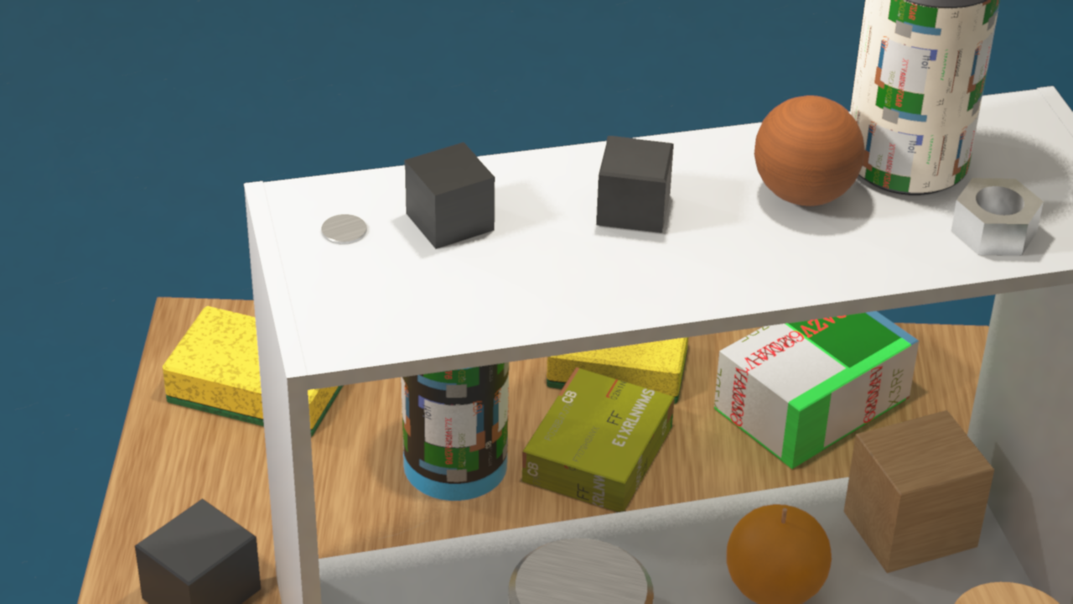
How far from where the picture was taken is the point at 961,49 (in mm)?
1072

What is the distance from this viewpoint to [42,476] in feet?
7.508

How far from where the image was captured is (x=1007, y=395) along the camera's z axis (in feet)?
4.301

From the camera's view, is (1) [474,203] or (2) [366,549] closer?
(1) [474,203]

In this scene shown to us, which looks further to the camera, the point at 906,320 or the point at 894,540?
the point at 906,320

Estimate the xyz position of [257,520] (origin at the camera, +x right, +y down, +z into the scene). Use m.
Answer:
(-0.175, 0.137, 1.354)

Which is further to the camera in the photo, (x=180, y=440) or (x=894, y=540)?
(x=180, y=440)

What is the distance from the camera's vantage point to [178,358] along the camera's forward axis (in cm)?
142.2

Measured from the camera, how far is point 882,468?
1290 mm

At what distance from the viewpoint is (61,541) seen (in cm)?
221.5

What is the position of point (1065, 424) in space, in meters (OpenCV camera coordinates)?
(0.303, 0.070, 1.235)

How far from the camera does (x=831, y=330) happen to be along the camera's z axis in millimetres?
1427

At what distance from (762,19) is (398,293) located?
2.030 m

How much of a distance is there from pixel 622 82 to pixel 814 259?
1.819m

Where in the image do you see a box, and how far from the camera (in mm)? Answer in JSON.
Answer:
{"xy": [598, 439], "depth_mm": 1376}

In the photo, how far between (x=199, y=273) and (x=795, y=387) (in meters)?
1.307

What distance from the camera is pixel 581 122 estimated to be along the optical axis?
281.5 cm

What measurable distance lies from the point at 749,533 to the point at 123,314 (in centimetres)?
137.4
